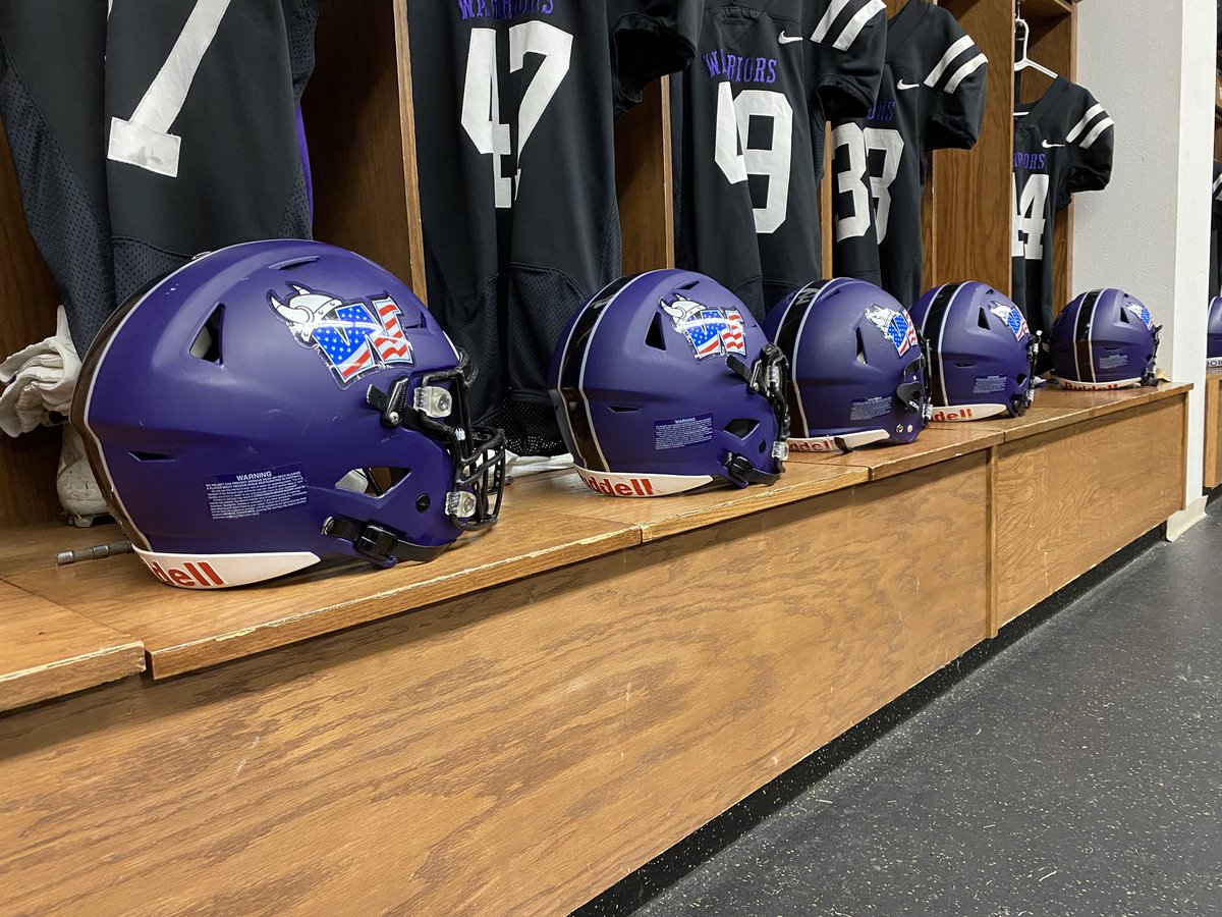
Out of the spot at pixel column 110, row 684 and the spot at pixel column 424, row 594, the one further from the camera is the spot at pixel column 424, row 594.
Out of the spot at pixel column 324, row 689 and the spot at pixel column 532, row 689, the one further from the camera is the spot at pixel column 532, row 689.
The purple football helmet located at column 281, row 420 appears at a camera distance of 74.7 cm.
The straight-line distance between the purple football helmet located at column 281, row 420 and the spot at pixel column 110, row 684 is 20.1 cm.
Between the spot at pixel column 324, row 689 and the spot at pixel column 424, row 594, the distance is 8.6 cm.
